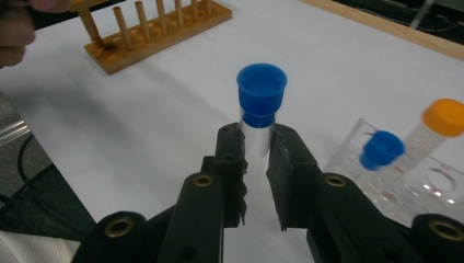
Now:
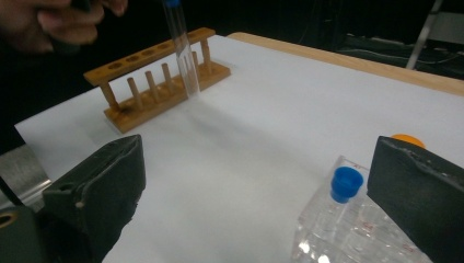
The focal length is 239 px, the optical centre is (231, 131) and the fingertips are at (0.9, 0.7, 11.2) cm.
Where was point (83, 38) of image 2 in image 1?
out of view
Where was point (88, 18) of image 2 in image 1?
out of view
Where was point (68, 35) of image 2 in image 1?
out of view
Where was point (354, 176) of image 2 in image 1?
[391, 142]
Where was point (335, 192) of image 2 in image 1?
[367, 158]
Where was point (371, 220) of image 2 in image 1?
[390, 189]
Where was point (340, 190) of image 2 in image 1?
[375, 155]
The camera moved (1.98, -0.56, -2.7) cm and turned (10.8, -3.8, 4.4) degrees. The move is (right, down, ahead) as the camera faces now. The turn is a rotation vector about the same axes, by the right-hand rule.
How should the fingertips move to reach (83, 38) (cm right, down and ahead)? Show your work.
Same point in image 1: out of view, so can't triangulate
Depth by eye ~ 22.0 cm
Right of the camera ~ -13.8 cm
Down from the camera ~ -8.6 cm
Offset = (right, down, depth) - fingertips = (-13.8, -8.6, 22.0) - (0.9, 0.7, 11.2) = (-14.7, -9.3, 10.8) cm
If I closed now, would that point be between the fingertips? no
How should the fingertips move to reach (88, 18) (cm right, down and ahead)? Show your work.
Same point in image 1: out of view, so can't triangulate
Depth by eye ~ 20.8 cm
Right of the camera ~ -12.6 cm
Down from the camera ~ -10.0 cm
Offset = (right, down, depth) - fingertips = (-12.6, -10.0, 20.8) - (0.9, 0.7, 11.2) = (-13.5, -10.7, 9.6) cm
If I closed now, would that point be between the fingertips? no
